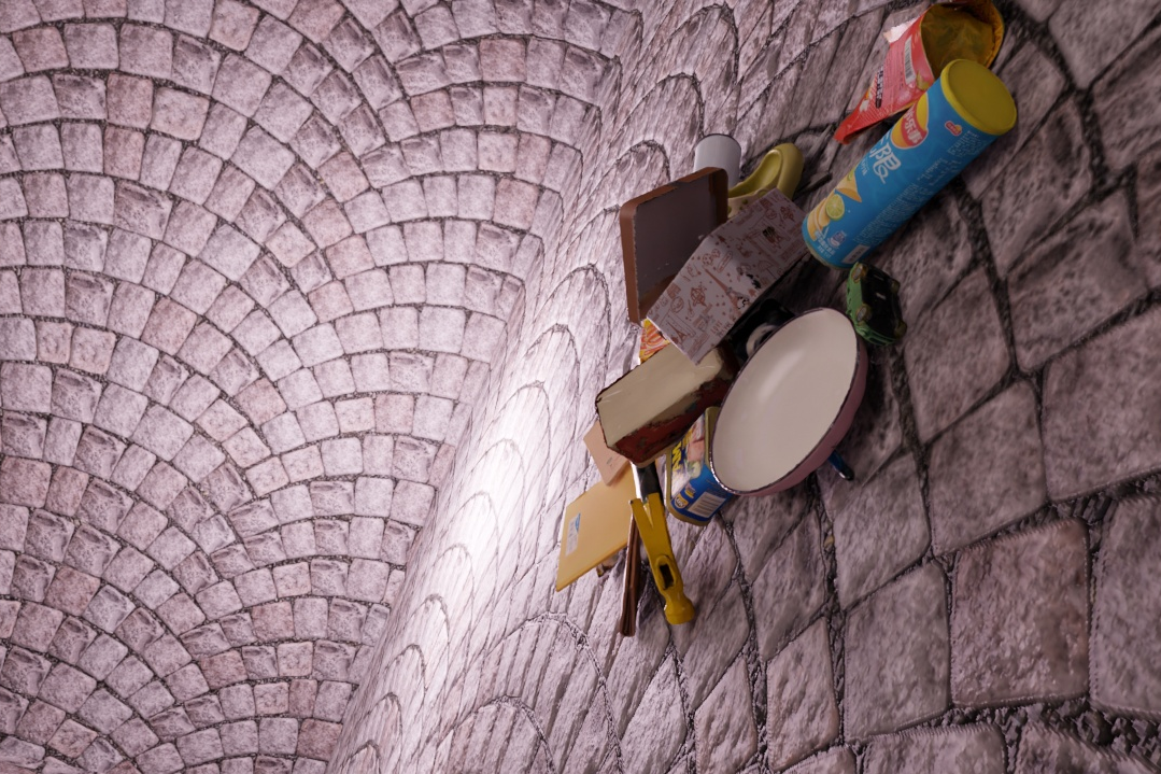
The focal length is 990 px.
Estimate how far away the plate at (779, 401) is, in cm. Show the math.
Edges: (847, 318), (731, 493)
Real size across the line of sight ≈ 19.1 cm
Size in the image = √((847 - 731)² + (493 - 318)²) = 210 px
Distance from the camera = focal length · real size / size in the image = 990 · 19.1 / 210 = 90.0 cm
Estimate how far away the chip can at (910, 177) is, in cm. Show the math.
Edges: (817, 259), (999, 77)
Real size across the line of sight ≈ 22.2 cm
Size in the image = √((999 - 817)² + (259 - 77)²) = 257 px
Distance from the camera = focal length · real size / size in the image = 990 · 22.2 / 257 = 85.5 cm
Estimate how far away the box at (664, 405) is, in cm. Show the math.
Edges: (605, 443), (726, 350)
Real size across the line of sight ≈ 17.0 cm
Size in the image = √((726 - 605)² + (443 - 350)²) = 153 px
Distance from the camera = focal length · real size / size in the image = 990 · 17.0 / 153 = 110.0 cm
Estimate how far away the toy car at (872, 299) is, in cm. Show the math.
Edges: (875, 266), (876, 345)
Real size across the line of sight ≈ 6.8 cm
Size in the image = √((876 - 875)² + (345 - 266)²) = 79 px
Distance from the camera = focal length · real size / size in the image = 990 · 6.8 / 79 = 85.2 cm
